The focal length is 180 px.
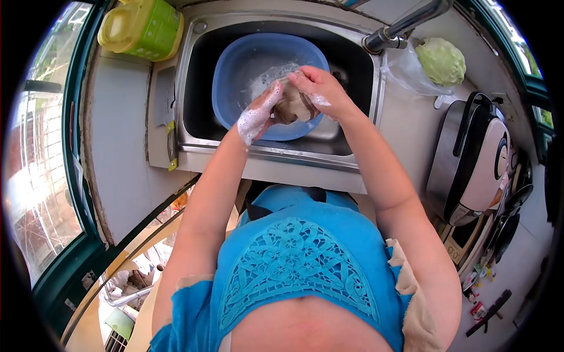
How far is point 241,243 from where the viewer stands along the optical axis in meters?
0.228

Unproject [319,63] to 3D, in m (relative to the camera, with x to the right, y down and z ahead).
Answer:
(0.100, -0.331, 0.426)

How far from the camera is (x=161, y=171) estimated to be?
508 millimetres

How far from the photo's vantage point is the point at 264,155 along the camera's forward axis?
417 millimetres

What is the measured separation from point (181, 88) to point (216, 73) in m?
0.109

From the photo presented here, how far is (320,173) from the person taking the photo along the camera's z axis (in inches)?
16.47

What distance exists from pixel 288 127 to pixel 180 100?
12.42 inches

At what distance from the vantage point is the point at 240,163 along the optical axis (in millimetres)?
325

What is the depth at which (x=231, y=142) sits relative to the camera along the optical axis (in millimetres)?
302

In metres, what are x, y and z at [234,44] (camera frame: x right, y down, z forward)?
(-0.137, -0.371, 0.377)

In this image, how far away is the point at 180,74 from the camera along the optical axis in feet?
1.121

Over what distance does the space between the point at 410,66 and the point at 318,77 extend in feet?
0.848

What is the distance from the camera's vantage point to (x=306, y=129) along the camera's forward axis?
0.484m

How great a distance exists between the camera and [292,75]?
0.847 feet

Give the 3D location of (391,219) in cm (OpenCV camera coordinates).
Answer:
(18.3, 6.7, 26.4)

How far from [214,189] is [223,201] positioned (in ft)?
0.092
